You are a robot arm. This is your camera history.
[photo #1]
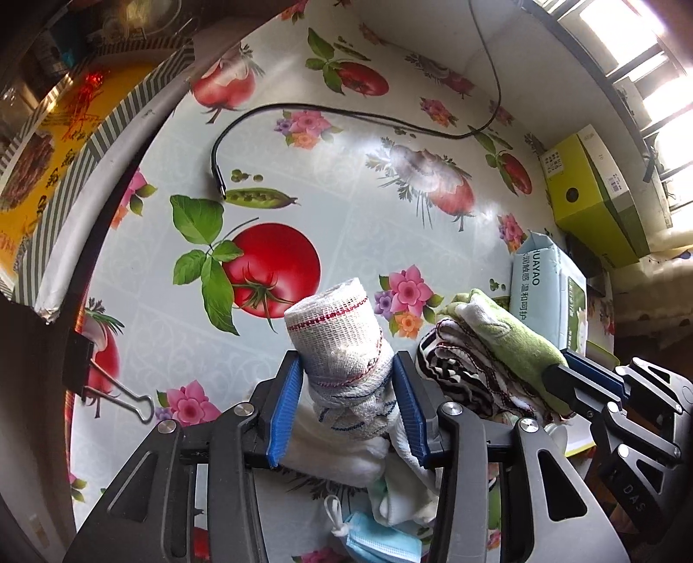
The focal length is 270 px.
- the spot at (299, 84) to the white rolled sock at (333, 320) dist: 25.0 cm
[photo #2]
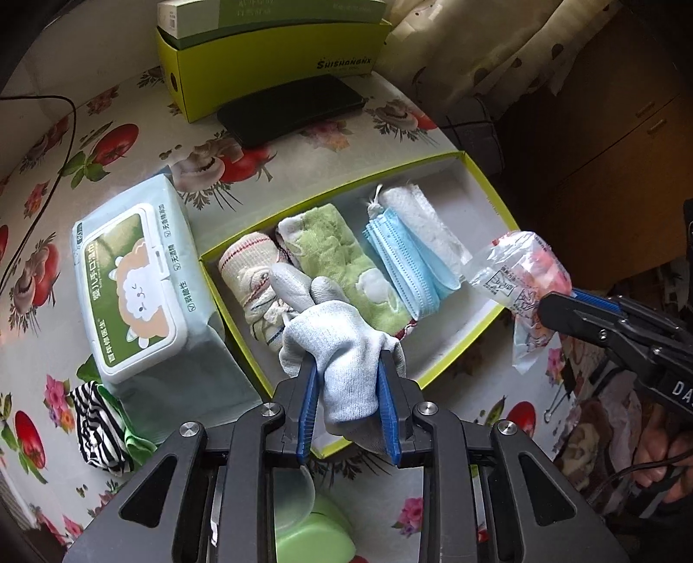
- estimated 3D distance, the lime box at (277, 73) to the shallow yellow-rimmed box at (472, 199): 27.0 cm
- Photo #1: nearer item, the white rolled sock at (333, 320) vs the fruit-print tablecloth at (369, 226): the white rolled sock
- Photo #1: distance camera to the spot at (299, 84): 21.1 cm
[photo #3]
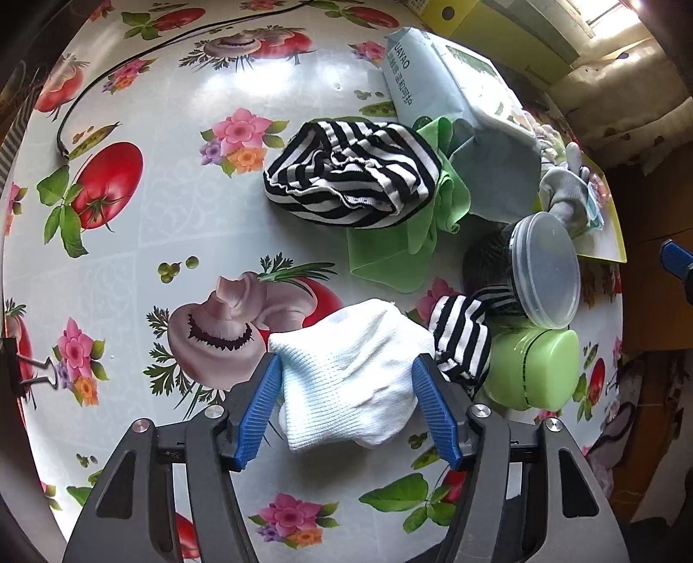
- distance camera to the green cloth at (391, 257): 15.3 cm
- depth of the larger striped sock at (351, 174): 12.3 cm
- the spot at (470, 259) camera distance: 16.4 cm
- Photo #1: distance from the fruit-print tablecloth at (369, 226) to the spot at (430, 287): 7.2 cm
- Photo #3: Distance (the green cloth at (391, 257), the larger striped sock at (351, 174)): 5.4 cm
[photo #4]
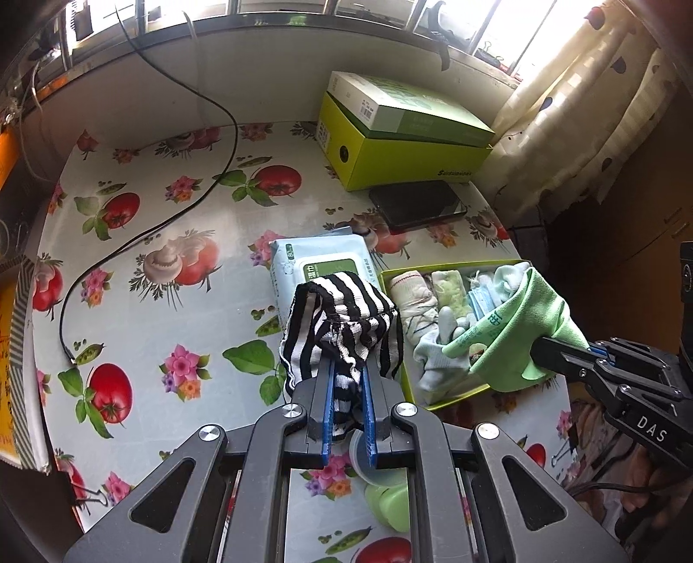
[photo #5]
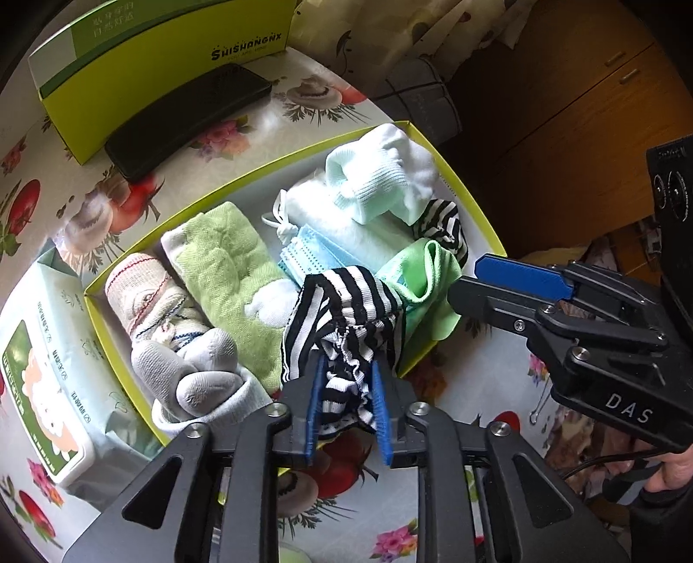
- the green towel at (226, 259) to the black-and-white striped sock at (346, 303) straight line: 6.8 cm
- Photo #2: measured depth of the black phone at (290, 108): 23.5 cm
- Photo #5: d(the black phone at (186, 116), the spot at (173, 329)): 18.9 cm
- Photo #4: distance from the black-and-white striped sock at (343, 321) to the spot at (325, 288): 1.8 cm
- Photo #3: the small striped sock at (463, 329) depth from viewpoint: 13.7 cm
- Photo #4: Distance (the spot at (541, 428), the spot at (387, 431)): 39.3 cm
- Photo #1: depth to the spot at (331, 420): 11.5 cm
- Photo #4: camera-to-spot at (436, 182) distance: 41.7 cm
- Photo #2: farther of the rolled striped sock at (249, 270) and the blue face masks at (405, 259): the blue face masks
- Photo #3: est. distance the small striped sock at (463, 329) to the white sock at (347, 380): 7.3 cm
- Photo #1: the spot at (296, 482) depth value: 15.6 cm
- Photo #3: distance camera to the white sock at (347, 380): 10.8 cm
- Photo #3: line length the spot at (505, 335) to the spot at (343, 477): 13.8 cm
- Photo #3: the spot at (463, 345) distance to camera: 13.2 cm
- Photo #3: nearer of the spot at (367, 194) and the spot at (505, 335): the spot at (367, 194)
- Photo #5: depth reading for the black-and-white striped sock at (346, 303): 11.2 cm
